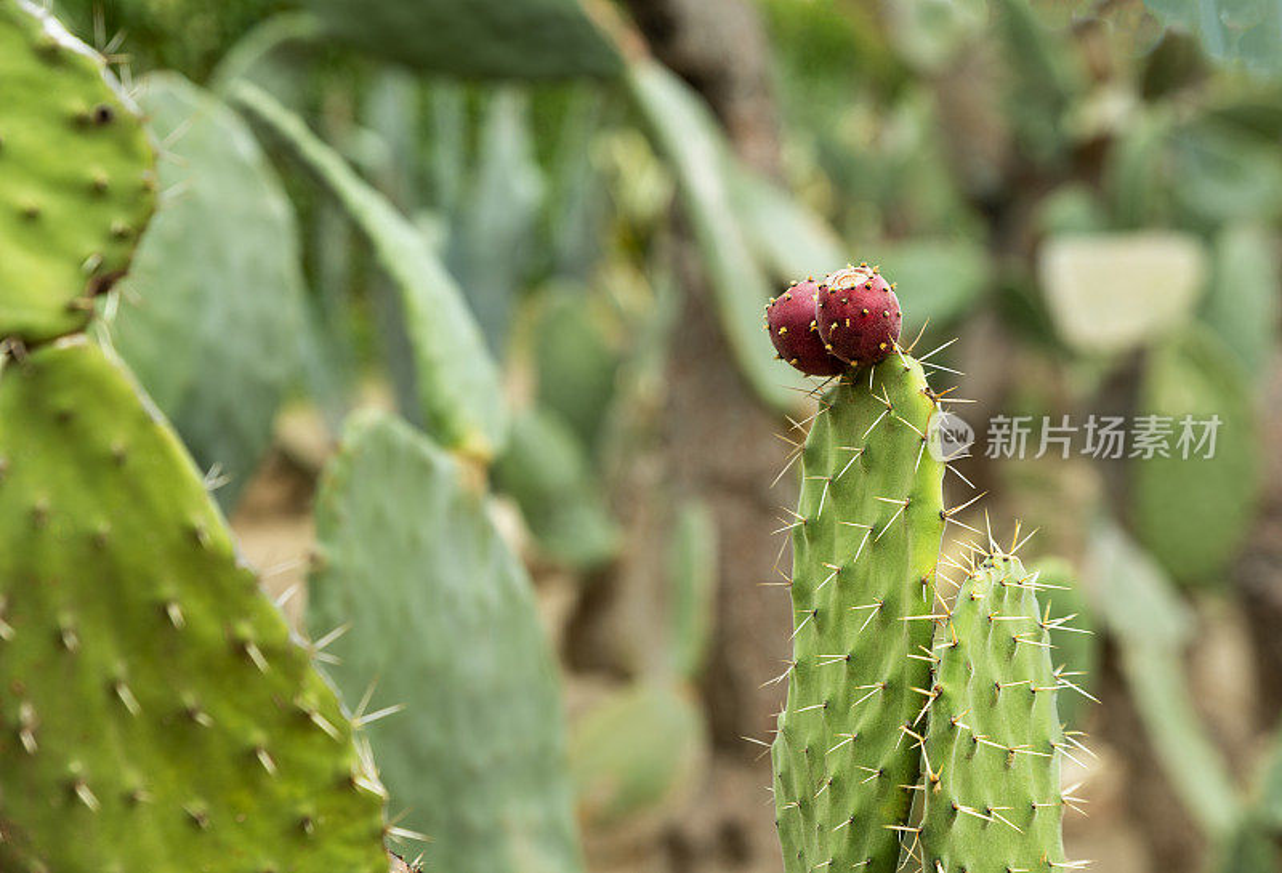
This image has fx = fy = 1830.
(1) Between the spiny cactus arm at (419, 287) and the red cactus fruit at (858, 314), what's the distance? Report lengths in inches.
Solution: 18.9 inches
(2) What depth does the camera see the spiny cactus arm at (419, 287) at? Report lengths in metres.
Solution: 1.199 metres
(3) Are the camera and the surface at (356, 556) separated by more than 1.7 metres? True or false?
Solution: false
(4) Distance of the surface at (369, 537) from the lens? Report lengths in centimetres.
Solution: 118.1 centimetres
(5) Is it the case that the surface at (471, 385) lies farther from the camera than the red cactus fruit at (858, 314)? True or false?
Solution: true
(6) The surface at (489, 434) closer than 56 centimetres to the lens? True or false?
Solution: false
